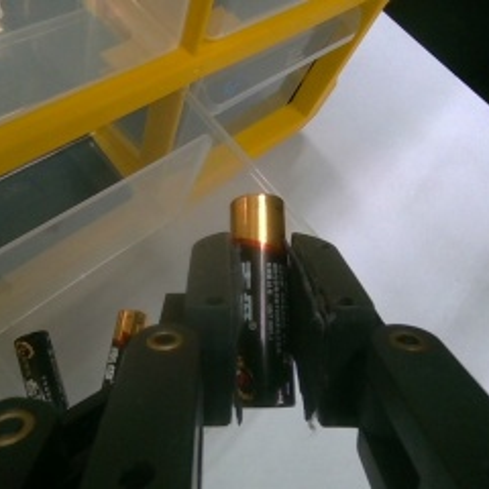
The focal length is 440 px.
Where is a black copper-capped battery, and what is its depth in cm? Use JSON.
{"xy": [263, 363], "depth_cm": 8.4}
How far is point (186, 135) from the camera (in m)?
0.184
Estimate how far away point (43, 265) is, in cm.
16.3
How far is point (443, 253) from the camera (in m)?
0.308
